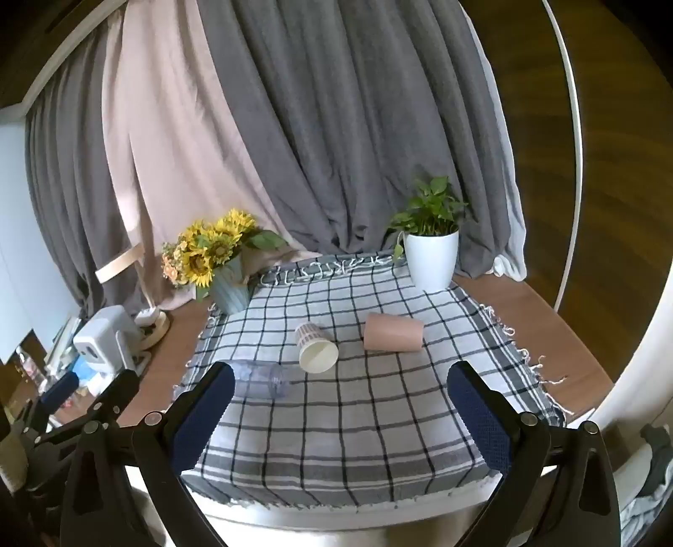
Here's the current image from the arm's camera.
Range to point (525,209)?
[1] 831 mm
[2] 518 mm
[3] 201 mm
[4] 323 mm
2
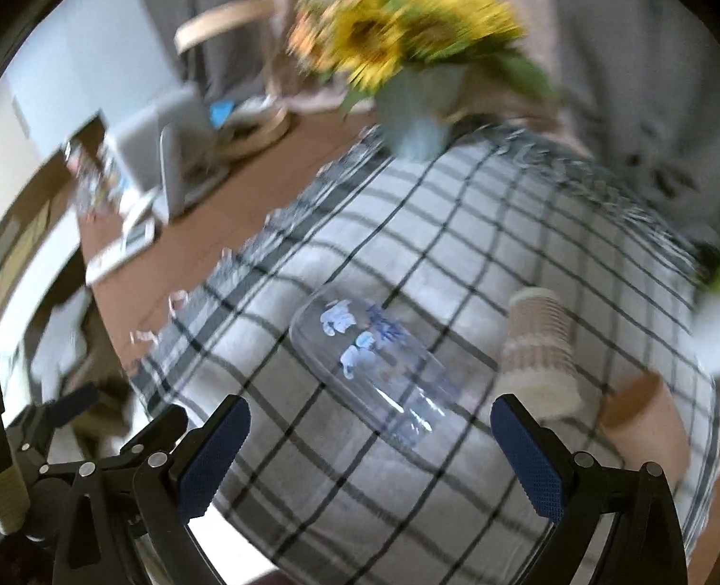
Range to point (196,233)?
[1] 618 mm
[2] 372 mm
2
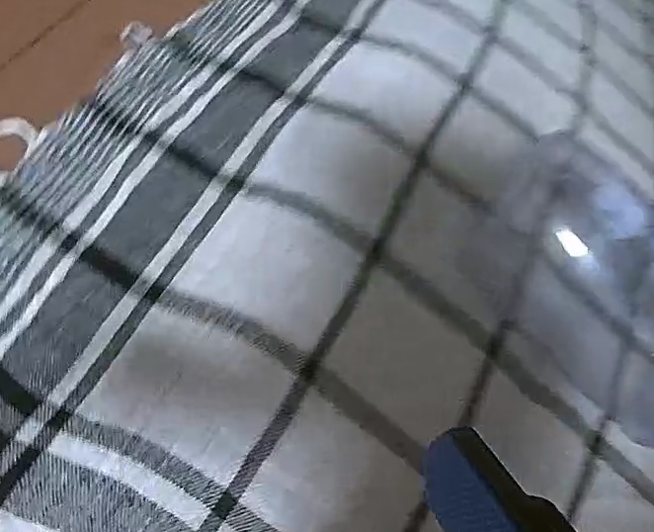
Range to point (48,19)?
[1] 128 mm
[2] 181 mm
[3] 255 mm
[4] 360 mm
3
